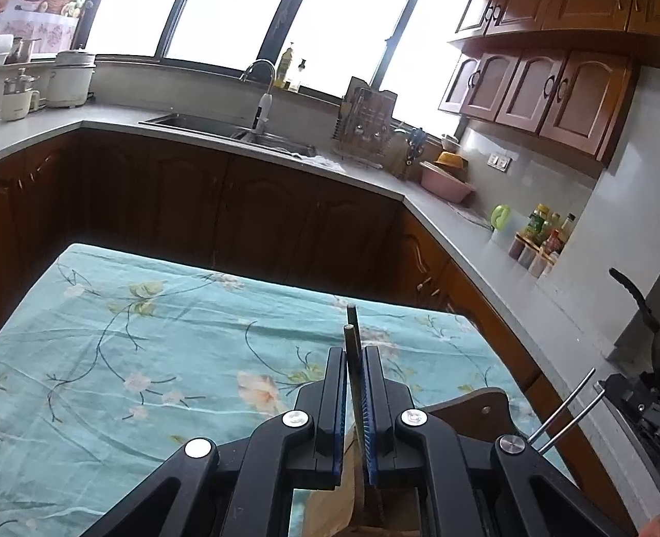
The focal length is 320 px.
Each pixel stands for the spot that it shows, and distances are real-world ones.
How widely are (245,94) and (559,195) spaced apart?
1669 mm

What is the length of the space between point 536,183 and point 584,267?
70.1cm

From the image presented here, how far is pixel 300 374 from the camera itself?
34.8 cm

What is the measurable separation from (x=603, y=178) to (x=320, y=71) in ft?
4.93

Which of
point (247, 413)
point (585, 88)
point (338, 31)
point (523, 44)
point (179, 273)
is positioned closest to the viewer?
point (247, 413)

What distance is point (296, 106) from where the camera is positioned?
5.131ft

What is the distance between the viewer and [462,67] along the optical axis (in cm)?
152.5

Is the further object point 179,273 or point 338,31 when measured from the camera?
point 338,31

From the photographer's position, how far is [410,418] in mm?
77

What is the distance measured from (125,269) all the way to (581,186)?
60.90 inches

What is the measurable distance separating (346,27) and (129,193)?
1.43 meters

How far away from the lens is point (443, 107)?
1.65m

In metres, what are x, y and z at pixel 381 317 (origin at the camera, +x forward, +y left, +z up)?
(0.503, -0.083, -0.079)

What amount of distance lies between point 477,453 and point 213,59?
1.90 metres

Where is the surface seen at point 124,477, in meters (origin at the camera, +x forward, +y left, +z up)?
(0.172, 0.167, -0.162)

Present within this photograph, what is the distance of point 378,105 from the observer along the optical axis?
148.4cm

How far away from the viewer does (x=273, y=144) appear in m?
1.41

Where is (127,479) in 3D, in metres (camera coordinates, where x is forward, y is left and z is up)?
(0.172, 0.165, -0.164)

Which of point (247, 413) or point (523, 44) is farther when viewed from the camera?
point (523, 44)

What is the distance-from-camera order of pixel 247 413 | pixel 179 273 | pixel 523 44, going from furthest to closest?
1. pixel 523 44
2. pixel 179 273
3. pixel 247 413

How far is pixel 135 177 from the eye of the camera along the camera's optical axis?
3.562 feet

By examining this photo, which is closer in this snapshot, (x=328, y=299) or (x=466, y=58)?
(x=328, y=299)

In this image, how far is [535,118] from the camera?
99.7 cm
